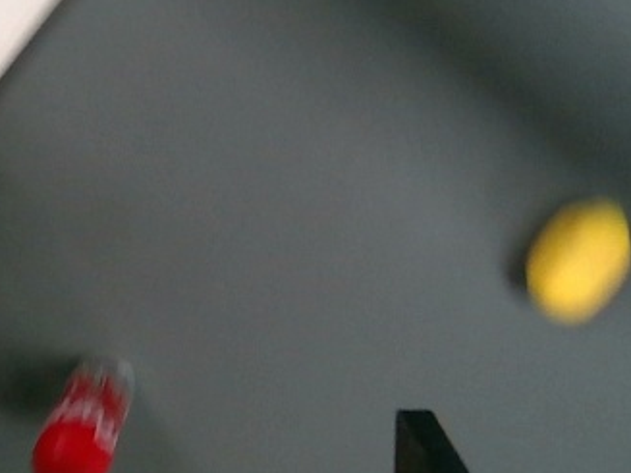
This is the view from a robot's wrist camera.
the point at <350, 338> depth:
24.1 inches
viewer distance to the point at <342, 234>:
23.4 inches
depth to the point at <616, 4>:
22.8 inches
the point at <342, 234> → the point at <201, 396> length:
6.9 inches
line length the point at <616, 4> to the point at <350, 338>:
12.9 inches
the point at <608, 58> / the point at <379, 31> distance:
7.0 inches
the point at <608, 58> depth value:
23.2 inches
